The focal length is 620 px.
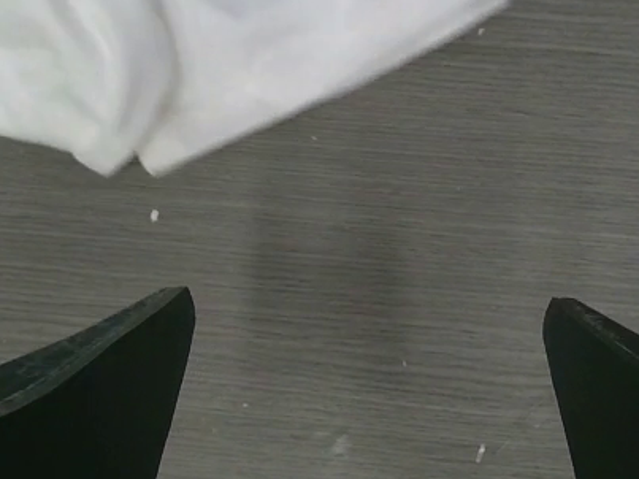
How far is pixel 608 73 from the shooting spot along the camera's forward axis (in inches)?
10.78

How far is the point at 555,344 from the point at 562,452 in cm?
16.6

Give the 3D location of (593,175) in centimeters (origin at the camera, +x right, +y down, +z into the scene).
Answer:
(12.6, -3.0, 27.4)

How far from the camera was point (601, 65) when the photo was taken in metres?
0.274

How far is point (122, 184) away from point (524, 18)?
20.1 cm

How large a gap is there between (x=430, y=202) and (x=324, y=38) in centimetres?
9.0

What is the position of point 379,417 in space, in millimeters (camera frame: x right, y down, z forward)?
(28, 82, 284)

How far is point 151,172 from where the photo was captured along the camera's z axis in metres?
0.295

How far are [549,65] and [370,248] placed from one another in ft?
0.386

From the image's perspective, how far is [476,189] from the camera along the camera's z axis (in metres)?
0.280

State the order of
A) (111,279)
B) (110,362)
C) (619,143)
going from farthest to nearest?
(111,279) → (619,143) → (110,362)

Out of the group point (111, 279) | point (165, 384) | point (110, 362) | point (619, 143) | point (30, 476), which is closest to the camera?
point (30, 476)

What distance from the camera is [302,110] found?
0.288m

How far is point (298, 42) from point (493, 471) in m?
0.217

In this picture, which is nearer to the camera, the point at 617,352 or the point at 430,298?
the point at 617,352

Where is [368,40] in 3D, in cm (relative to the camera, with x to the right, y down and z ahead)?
(2.3, -9.1, 28.2)

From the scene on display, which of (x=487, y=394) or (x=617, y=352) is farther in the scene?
(x=487, y=394)

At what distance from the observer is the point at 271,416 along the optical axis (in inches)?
11.38

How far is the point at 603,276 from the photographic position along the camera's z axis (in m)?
0.274

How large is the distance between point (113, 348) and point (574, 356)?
8.9 centimetres

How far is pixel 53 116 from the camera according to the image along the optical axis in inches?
11.54

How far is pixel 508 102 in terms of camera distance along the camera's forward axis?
27.8cm
